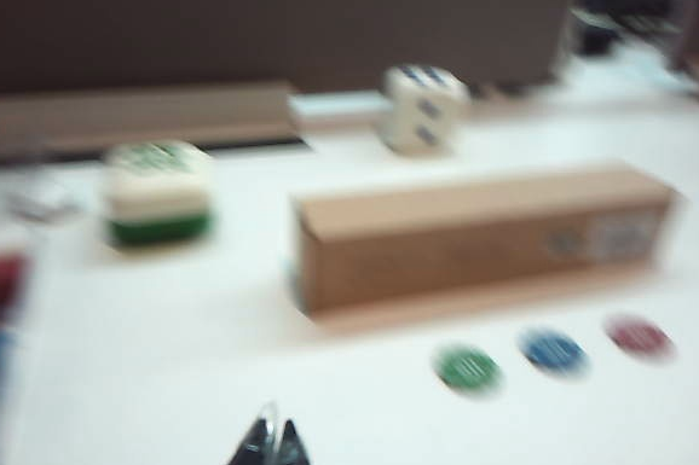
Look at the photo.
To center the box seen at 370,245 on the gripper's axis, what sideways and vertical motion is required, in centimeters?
The gripper should go 3.7 centimeters right and 11.1 centimeters down.
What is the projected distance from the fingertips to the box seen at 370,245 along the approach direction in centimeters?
24.8 centimeters in the pointing direction.
